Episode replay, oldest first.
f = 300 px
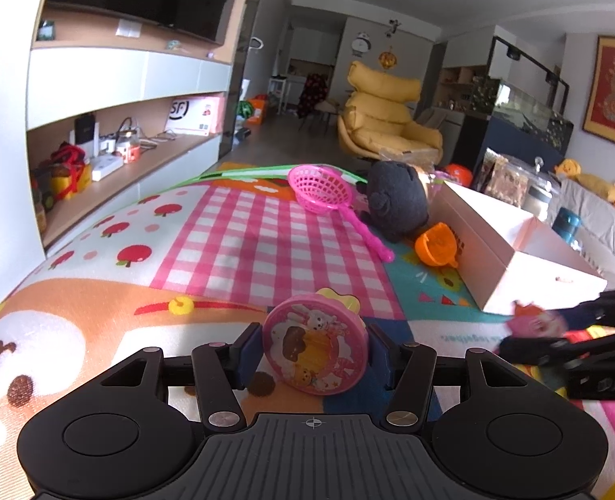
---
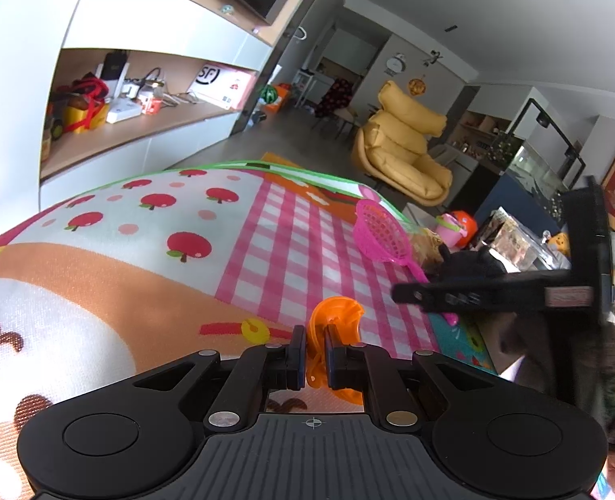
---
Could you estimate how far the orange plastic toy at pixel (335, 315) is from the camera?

14.1 cm

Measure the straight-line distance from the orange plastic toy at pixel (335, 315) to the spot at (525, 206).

262.1 cm

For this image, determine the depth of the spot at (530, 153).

186.6 cm

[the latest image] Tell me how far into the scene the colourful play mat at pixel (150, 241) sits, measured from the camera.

17.6 cm

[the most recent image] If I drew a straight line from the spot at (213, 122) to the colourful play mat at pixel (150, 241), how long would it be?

162.7 cm

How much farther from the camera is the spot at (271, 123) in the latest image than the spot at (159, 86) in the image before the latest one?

206.6 cm

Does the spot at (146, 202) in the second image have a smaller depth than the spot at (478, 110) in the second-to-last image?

yes

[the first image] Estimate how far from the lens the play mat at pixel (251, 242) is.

26.5 cm

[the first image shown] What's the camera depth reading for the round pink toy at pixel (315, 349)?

13.0 cm

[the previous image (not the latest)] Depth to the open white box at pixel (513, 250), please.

21.7 cm

